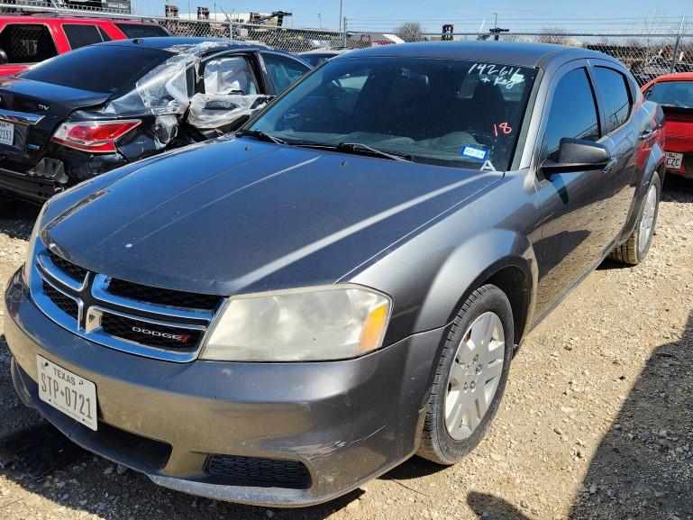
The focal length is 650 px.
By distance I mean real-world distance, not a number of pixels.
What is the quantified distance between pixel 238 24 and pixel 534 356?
11358 millimetres

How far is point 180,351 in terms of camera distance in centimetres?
199

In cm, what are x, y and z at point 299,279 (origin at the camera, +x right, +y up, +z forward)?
(-15, -6, 202)

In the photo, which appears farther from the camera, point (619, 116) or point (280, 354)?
point (619, 116)

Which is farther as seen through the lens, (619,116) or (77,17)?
(77,17)

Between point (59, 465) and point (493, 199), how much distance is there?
202 cm

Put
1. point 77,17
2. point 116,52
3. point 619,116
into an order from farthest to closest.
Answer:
point 77,17 → point 116,52 → point 619,116

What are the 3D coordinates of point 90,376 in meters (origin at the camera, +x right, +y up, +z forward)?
(-0.81, -0.37, 2.06)

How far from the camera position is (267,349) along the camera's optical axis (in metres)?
1.94

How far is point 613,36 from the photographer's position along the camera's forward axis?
509 inches

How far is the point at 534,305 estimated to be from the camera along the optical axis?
2958mm

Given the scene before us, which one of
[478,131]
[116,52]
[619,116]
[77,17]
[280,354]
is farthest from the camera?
[77,17]

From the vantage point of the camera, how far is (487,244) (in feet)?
8.00

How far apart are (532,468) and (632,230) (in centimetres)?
248

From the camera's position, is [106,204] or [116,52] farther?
[116,52]

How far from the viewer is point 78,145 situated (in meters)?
4.65

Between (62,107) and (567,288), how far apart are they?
368 cm

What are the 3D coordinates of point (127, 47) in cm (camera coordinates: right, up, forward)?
(-192, 186, 572)

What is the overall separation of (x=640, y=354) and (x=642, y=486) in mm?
1285

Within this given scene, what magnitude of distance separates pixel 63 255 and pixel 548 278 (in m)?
2.13

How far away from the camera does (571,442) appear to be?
113 inches

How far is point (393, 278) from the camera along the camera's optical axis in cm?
207

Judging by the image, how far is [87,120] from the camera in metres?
4.69
